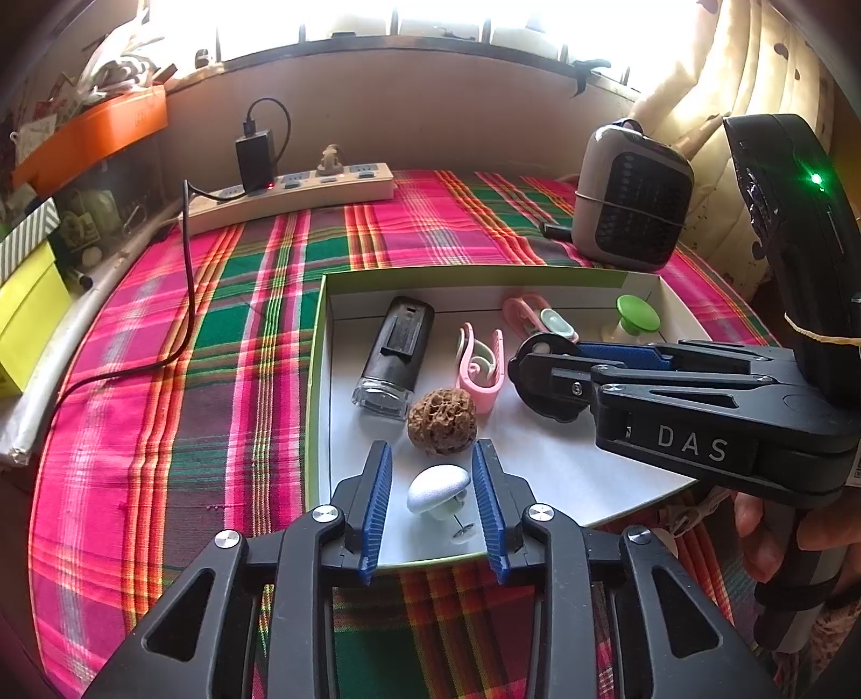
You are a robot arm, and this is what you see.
Which way the small round grey gadget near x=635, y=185 moves to reach the plaid cloth near x=177, y=455, left or right in the image: left.
As the camera sees it, getting the pink clip near x=479, y=362 to the small round grey gadget near x=635, y=185 takes a move of 148 mm to the right, 150 mm up and 46 mm forward.
With respect to the white round cap near x=435, y=486, the plaid cloth near x=177, y=455 is positioned to the left in the frame.
Pushing the small round grey gadget to the white round cap near x=435, y=486 moves it, in depth from the camera, closer
Pushing the plaid cloth near x=177, y=455 to the small round grey gadget moves it, in depth from the camera, farther
In this shot, the vertical image direction of the white round cap near x=435, y=486 with respect to the small round grey gadget is down.
Sliding the plaid cloth near x=177, y=455 over to the small round grey gadget would move it in the image in this vertical direction: up.
